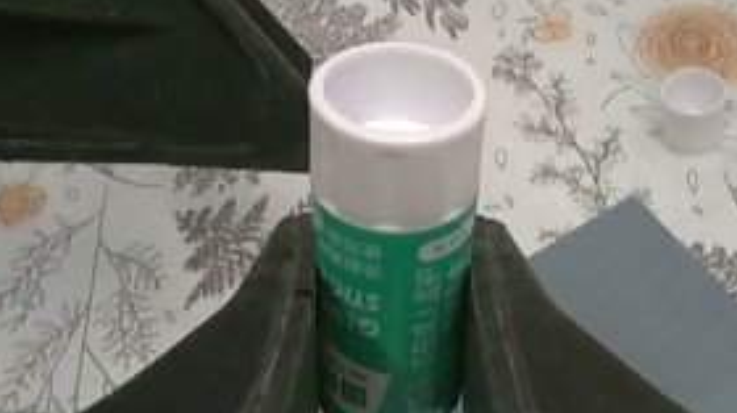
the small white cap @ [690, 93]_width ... 1.9 cm
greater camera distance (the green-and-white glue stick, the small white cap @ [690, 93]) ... the small white cap
